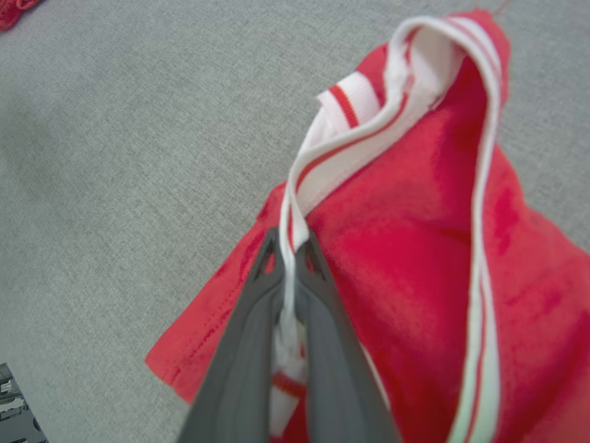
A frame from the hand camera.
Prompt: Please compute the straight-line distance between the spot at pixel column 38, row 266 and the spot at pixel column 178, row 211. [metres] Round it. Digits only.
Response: 0.10

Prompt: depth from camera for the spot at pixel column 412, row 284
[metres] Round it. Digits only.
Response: 0.12

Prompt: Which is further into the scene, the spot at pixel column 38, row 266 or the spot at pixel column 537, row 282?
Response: spot at pixel column 38, row 266

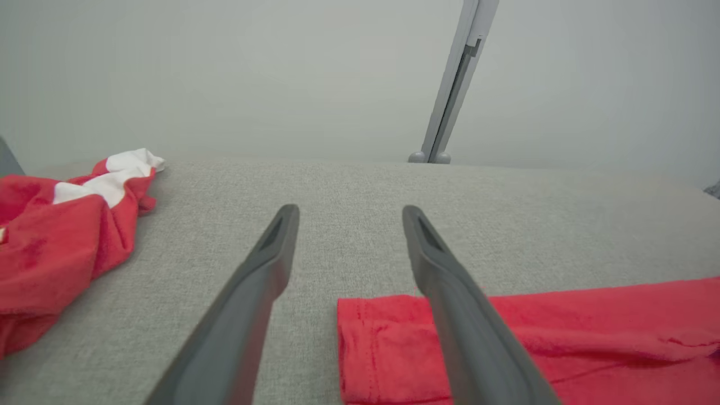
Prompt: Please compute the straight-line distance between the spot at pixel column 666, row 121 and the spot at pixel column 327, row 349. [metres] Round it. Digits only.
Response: 1.06

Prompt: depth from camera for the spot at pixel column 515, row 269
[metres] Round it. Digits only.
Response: 0.23

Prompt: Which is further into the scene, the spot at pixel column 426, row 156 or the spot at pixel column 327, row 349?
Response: spot at pixel column 426, row 156

